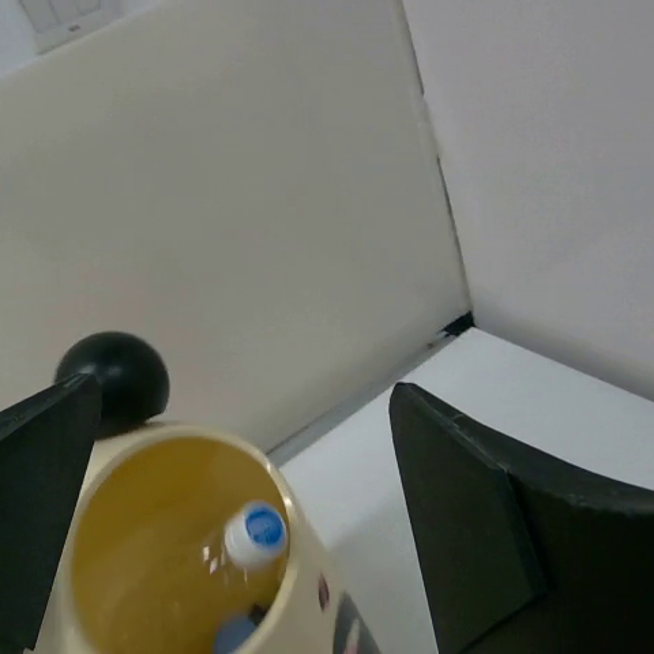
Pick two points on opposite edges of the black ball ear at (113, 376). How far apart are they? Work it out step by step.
Physical size ≈ 6.2 cm
Endpoints: (84, 338), (146, 419)
Size in the image = √((146 - 84)² + (419 - 338)²) = 102 px
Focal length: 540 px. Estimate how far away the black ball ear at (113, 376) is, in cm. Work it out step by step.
Distance = focal length × physical size / size in the image = 540 × 6.2 / 102 = 32.8 cm
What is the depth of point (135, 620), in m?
0.295
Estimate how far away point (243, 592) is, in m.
0.320
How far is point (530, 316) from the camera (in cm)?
72.7
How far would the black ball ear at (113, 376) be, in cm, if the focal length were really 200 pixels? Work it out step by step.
Distance = focal length × physical size / size in the image = 200 × 6.2 / 102 = 12.2 cm
